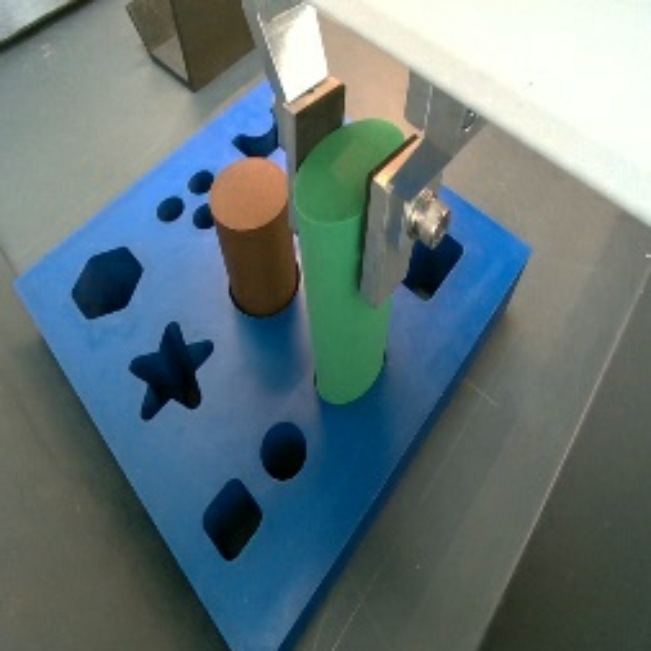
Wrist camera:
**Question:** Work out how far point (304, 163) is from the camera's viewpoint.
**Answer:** 13.1 centimeters

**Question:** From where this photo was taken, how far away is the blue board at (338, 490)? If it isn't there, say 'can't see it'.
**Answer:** 18.9 centimeters

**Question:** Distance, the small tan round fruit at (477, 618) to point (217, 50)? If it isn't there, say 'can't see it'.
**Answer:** can't see it

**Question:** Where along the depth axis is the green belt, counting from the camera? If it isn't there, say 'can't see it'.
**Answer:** can't see it

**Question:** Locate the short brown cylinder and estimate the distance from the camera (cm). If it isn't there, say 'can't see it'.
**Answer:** (256, 232), 19.3 centimeters

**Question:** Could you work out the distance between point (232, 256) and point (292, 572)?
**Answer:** 11.6 centimeters

